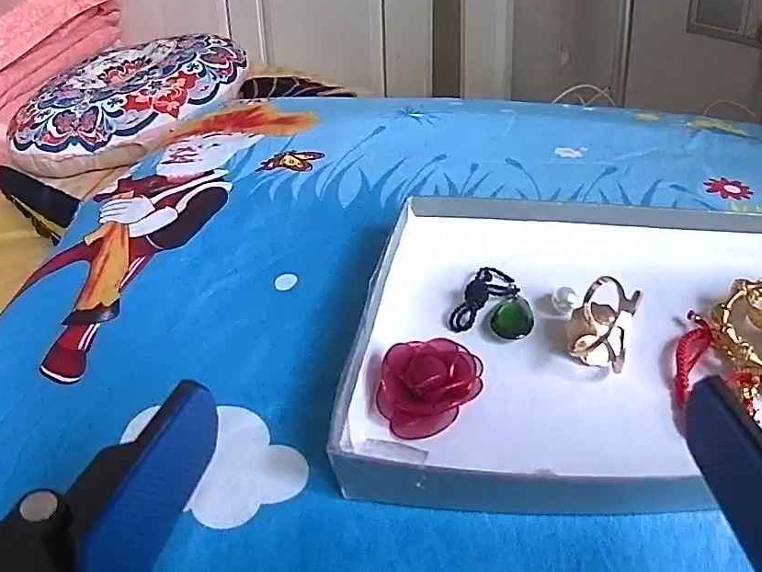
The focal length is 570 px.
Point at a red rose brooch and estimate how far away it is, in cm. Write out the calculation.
Pixel: (425, 383)
Edges: (377, 388), (481, 388)
Span in pixels = 481 - 377 = 104 px
True span ≈ 4.2 cm
Depth = focal length × true span / span in pixels = 570 × 4.2 / 104 = 23.0 cm
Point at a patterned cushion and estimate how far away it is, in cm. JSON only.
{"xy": [123, 100], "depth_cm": 60.7}
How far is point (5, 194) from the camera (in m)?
0.71
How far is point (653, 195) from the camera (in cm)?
38.4
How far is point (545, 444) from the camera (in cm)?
21.6
